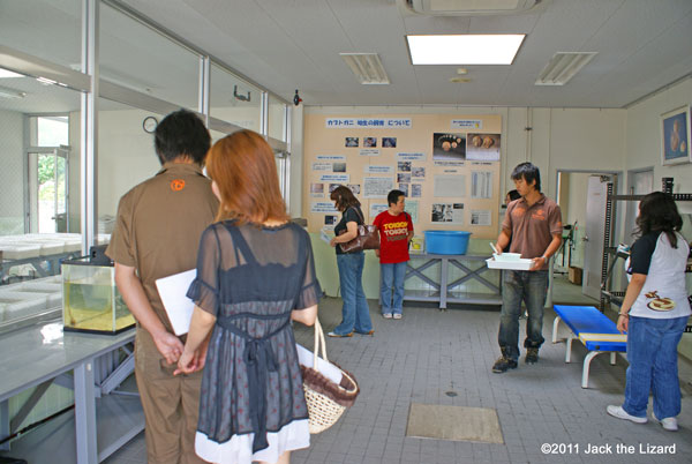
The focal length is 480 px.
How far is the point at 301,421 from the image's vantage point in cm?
153

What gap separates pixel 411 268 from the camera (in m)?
6.25

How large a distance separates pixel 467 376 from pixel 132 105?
3.18 metres

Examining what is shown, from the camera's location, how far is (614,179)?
253 inches

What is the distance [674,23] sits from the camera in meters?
3.36

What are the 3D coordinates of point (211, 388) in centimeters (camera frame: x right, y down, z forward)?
(-39, 46, 141)

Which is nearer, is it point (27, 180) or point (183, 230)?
point (183, 230)

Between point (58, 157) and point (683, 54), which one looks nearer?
point (58, 157)

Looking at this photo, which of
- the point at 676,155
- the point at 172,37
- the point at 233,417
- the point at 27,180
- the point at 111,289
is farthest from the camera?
the point at 676,155

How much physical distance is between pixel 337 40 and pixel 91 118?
78.9 inches

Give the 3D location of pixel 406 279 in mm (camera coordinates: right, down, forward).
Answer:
(817, 646, 6461)

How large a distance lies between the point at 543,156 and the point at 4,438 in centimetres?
616

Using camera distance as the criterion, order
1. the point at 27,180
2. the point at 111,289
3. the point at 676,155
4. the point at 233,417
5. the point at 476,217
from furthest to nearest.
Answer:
the point at 476,217 → the point at 676,155 → the point at 27,180 → the point at 111,289 → the point at 233,417

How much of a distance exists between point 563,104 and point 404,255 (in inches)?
113

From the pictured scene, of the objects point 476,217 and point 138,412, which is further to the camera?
point 476,217

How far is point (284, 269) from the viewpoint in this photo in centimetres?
142

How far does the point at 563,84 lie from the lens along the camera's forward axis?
5.10 m

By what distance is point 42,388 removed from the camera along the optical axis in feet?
8.41

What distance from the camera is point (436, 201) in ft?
21.2

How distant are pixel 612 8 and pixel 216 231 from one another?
3108mm

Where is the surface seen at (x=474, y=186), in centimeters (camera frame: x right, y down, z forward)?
(171, -61, 638)

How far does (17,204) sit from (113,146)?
0.76 meters

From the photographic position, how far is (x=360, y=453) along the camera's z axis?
2.59 meters
